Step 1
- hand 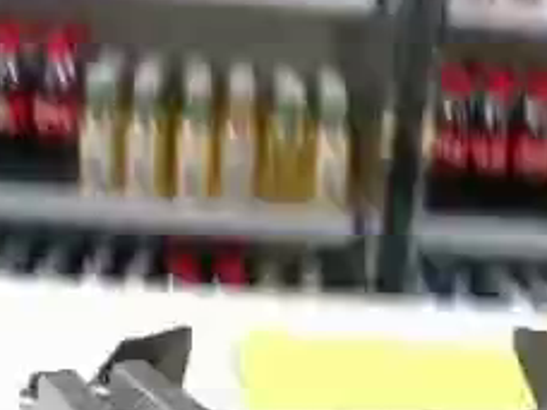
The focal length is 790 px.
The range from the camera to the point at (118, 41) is 118.8 centimeters.
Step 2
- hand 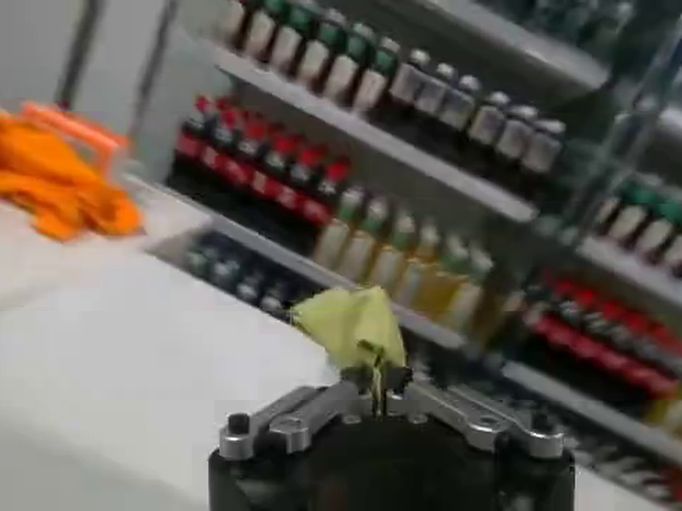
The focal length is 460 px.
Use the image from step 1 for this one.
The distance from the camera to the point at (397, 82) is 107.8 centimeters.
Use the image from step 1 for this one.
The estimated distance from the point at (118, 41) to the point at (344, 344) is 77.5 centimeters.
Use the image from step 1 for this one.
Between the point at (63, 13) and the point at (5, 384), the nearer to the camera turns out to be the point at (5, 384).
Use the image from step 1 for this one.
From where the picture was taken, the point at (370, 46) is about 111.4 centimeters away.
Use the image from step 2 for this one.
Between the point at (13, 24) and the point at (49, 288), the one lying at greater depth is the point at (13, 24).
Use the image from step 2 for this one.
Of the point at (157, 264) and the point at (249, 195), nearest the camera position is the point at (157, 264).
